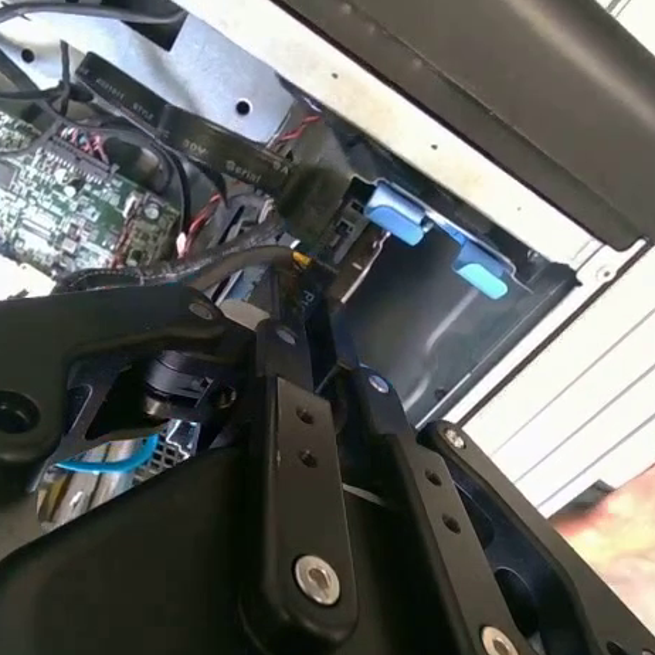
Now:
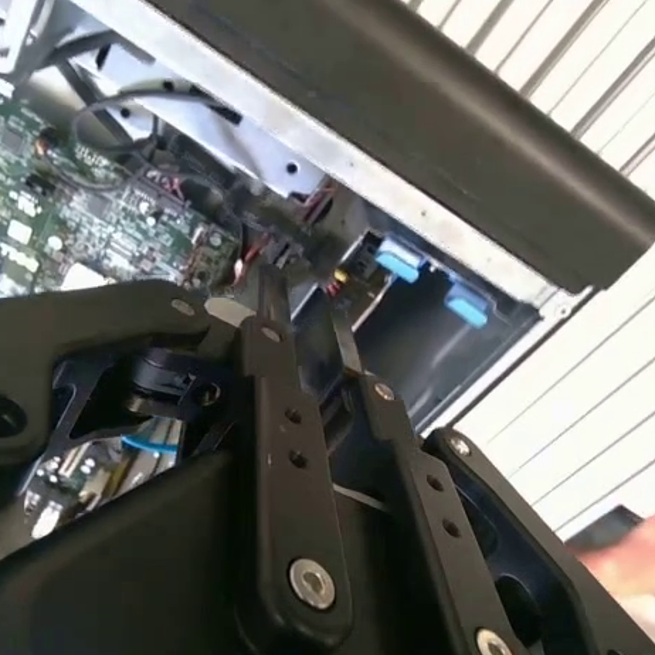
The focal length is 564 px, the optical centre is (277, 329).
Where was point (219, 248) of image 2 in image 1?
[156, 222]
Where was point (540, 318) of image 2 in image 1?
[578, 283]
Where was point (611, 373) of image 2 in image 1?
[596, 342]
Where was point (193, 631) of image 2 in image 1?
on the gripper
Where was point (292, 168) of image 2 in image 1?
[243, 107]
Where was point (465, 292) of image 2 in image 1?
[479, 256]
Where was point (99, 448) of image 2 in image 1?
hidden
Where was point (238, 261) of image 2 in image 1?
[181, 235]
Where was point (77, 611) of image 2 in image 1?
on the gripper
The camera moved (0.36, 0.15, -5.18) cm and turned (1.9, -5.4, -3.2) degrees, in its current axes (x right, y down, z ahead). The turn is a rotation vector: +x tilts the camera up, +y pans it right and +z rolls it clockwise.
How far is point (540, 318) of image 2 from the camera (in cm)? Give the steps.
Match in image 1: (578, 283)
Lens distortion: small
Corrected for the turn = (578, 283) rotated by (-1.9, 5.4, 3.2) degrees = (651, 319)
Disparity in x = 651 - 540 = 111 px
Pixels from centre = 651 - 277 = 374 px
Depth = (focal length · move right - pixels from centre · move ahead) / disparity = (564 · 0.36 - 374 · (-5.18)) / 111 = (203.04 - (-1937.32)) / 111 = 2140.36 / 111 = 19.3 cm
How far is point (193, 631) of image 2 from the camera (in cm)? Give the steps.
Match in image 1: it moves with the camera, so can't triangulate
Estimated depth ≈ 6.1 cm
